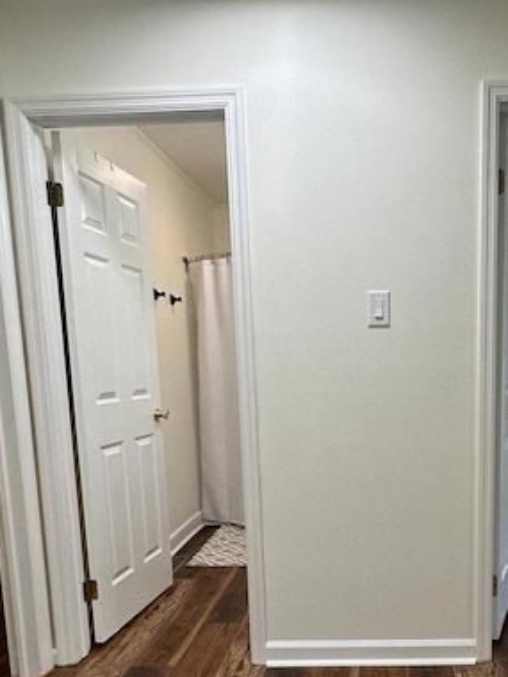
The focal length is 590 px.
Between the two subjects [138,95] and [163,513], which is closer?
[138,95]

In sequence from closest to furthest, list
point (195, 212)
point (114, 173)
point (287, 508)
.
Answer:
point (287, 508) → point (114, 173) → point (195, 212)

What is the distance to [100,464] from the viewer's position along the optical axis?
2511mm

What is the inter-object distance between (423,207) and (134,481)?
172cm

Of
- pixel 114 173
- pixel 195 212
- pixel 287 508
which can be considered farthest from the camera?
pixel 195 212

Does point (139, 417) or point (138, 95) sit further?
point (139, 417)

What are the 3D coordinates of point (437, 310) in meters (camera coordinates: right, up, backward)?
(0.65, 0.09, -2.06)

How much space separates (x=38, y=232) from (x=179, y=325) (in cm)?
178

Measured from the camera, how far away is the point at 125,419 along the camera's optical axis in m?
2.77

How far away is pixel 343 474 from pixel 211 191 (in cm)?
315

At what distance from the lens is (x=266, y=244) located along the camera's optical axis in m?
2.19

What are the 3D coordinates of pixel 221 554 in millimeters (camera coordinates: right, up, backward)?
(-185, -1331, -3503)

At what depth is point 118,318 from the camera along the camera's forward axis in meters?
2.79

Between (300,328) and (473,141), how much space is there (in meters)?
0.86

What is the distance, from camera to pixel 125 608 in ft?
8.39

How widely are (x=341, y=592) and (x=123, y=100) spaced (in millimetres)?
1881

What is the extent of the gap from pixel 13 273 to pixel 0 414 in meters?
0.49

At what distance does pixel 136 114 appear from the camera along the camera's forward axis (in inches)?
92.4

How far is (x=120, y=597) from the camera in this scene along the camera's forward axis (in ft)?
8.30

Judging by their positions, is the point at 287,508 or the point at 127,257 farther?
the point at 127,257

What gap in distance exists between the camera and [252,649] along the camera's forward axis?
6.95 ft

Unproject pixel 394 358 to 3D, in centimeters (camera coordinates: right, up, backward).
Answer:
(51, -8, -208)

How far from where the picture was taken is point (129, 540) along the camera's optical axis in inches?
105
